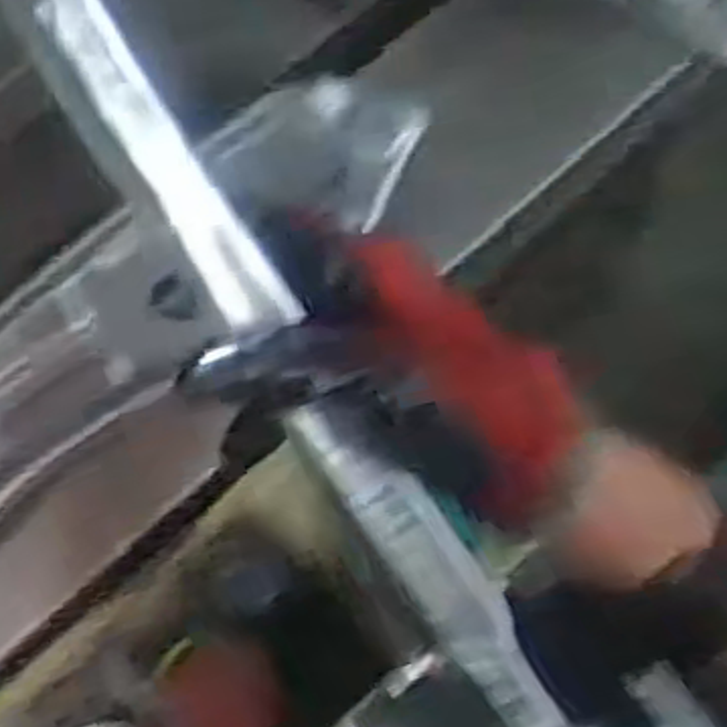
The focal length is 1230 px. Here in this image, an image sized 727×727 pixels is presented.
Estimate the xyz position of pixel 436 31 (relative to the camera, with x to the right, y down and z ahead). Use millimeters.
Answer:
(51, -233, 851)

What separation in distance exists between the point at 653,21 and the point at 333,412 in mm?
345

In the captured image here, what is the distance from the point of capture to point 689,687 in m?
0.465

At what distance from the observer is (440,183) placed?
91.9cm

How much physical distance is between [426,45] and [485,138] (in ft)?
0.277

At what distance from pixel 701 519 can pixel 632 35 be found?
0.320 m

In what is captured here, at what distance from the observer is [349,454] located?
40.7 cm

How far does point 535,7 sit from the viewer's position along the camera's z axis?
0.741 m

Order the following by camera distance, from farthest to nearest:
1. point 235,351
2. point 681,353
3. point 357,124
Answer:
point 681,353
point 357,124
point 235,351

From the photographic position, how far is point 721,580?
0.445 m

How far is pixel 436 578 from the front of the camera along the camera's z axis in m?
0.416

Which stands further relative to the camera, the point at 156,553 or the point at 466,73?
the point at 466,73

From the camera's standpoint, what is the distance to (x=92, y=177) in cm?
46.5

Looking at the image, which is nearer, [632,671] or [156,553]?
[632,671]

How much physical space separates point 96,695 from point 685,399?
1.497 feet

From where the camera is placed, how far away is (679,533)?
0.446 metres

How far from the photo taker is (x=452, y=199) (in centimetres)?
92.3

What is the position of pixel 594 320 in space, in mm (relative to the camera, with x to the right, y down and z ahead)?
(158, -30, 848)

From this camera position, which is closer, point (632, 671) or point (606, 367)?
point (632, 671)

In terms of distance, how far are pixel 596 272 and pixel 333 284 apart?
1.366ft

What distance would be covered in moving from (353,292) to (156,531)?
0.255 meters

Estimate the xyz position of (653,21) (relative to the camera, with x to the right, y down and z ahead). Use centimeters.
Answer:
(15.1, -17.9, 63.7)

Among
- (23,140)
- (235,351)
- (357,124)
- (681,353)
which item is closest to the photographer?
(235,351)
